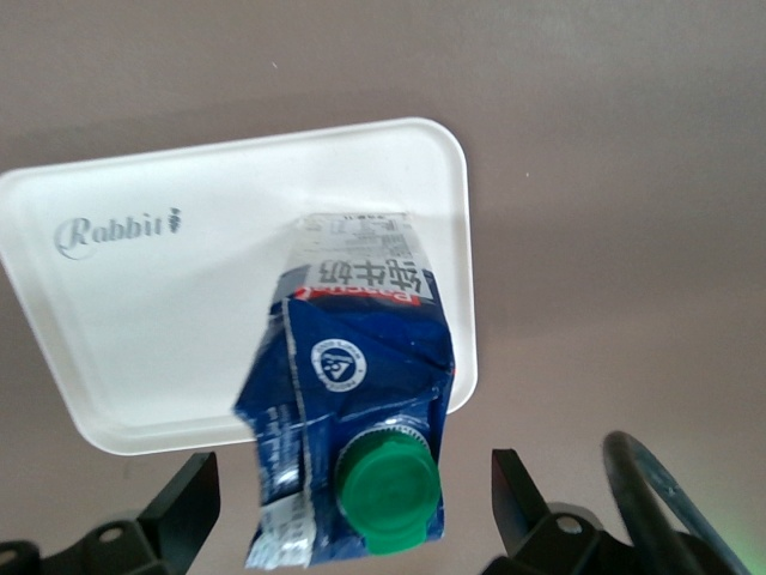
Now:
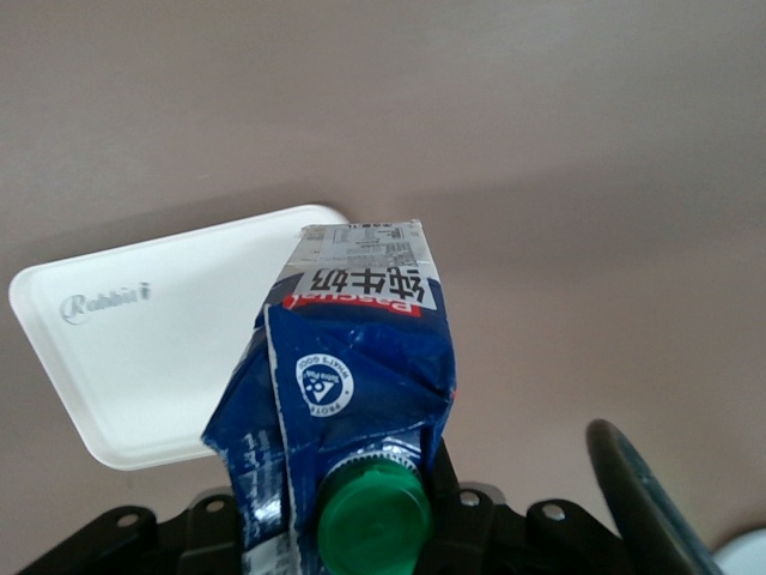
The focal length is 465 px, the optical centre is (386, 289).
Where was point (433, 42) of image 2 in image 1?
out of view
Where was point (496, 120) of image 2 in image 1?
[679, 21]
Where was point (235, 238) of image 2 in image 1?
[308, 155]
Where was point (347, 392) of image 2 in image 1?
moved
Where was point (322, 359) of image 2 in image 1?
moved
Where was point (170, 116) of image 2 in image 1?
out of view
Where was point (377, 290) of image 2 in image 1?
moved
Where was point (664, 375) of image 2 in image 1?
out of view
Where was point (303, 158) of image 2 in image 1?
[414, 50]
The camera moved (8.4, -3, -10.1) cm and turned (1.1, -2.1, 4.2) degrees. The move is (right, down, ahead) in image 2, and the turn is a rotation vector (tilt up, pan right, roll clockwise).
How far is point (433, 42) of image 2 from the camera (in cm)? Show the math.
Same point in image 1: out of view, so can't triangulate
Depth ≈ 34.9 cm
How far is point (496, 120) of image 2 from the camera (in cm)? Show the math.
Same point in image 1: (679, 21)
Lens distortion: small
Corrected for the turn = (679, 21) rotated by (-1.1, 2.1, -4.2) degrees = (679, 5)
Parallax in x = 679 − 496 = 183 px
Pixels from centre = 679 − 386 = 293 px
Depth = (focal length × move right − pixels from centre × move ahead) ÷ parallax = (465 × 8.4 − 293 × (-10.1)) ÷ 183 = (3906 − (-2959.3)) ÷ 183 = 6865.3 ÷ 183 = 37.5 cm
